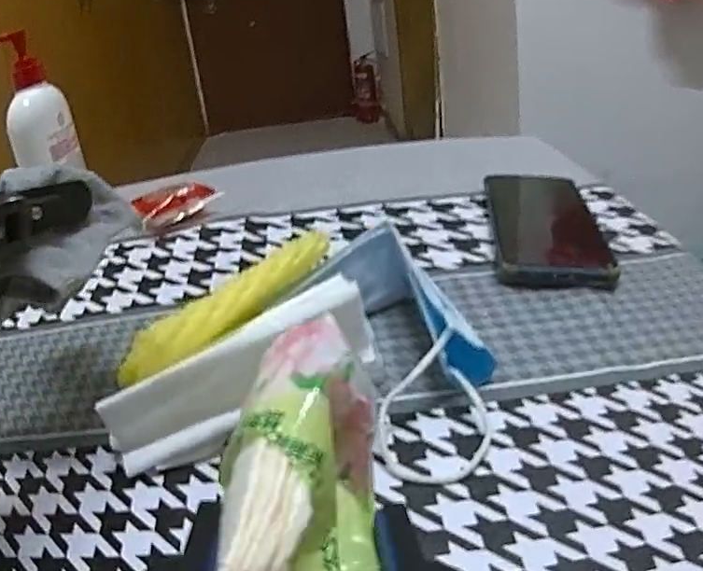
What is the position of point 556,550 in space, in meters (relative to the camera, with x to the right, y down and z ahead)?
(0.075, 0.091, 0.178)

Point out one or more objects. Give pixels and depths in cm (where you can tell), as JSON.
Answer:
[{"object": "blue face mask", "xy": [413, 287]}, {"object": "green tissue pack", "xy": [300, 482], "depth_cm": 9.7}, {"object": "yellow sponge", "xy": [226, 305], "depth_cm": 24.5}, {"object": "black phone", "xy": [552, 229], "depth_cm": 37.1}]

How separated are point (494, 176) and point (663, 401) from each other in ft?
0.868

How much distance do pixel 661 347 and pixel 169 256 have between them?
338 mm

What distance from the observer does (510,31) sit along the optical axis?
1278mm

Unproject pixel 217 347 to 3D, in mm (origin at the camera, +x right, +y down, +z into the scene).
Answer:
(-54, 24, 223)

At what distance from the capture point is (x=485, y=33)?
1465 millimetres

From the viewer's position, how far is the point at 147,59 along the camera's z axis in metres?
2.594

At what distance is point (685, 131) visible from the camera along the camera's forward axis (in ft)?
4.466

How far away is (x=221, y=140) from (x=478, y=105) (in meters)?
2.497

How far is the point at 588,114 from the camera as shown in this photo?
52.67 inches

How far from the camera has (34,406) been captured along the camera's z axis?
273 mm

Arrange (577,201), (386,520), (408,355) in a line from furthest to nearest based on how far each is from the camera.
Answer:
1. (577,201)
2. (408,355)
3. (386,520)

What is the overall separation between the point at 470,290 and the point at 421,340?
0.058m

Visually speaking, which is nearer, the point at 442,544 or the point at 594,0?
the point at 442,544

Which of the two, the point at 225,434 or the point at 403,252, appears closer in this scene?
the point at 225,434

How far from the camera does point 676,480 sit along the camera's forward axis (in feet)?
0.649

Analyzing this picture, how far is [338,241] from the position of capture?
16.06 inches
